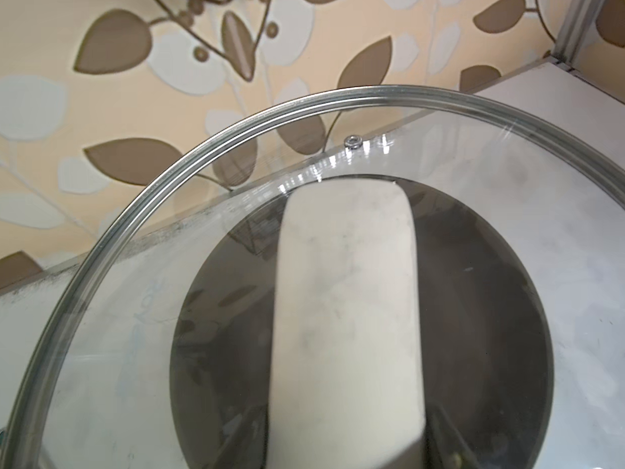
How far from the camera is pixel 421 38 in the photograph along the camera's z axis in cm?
49.4

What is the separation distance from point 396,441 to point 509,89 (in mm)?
645

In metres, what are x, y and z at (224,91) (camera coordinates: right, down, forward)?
(-0.111, -0.172, 0.445)

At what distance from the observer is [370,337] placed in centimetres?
8.3

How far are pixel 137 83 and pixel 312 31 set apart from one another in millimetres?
218

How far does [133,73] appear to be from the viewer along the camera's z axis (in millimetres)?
394

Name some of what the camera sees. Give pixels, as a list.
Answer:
- pot lid (596,306)

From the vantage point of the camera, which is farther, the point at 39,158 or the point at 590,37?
the point at 590,37

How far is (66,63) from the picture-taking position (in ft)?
1.205

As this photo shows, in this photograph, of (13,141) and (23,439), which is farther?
(13,141)

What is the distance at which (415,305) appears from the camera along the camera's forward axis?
0.282 ft

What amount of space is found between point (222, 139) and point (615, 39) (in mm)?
724

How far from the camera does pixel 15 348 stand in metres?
0.430

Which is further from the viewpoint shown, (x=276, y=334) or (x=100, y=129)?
(x=100, y=129)

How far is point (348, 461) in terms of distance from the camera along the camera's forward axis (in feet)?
0.243

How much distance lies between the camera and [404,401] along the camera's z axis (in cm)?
7.7

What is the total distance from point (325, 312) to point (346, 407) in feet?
0.070

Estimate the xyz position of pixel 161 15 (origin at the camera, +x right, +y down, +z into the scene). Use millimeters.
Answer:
(-156, -216, 369)
